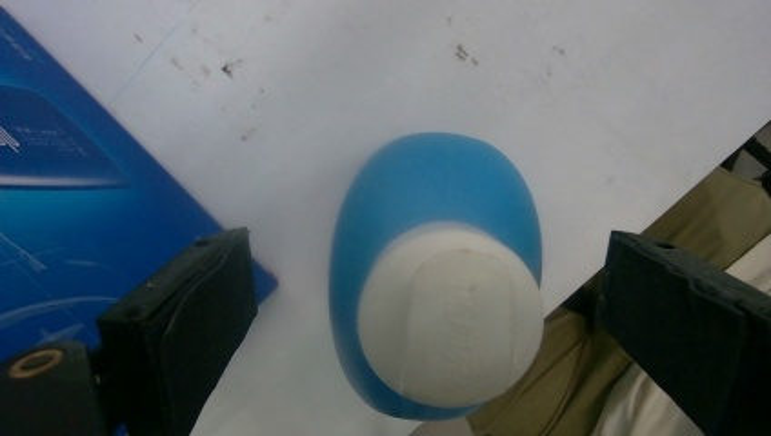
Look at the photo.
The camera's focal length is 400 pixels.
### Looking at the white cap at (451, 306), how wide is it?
3.1 cm

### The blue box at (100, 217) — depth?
17.4 cm

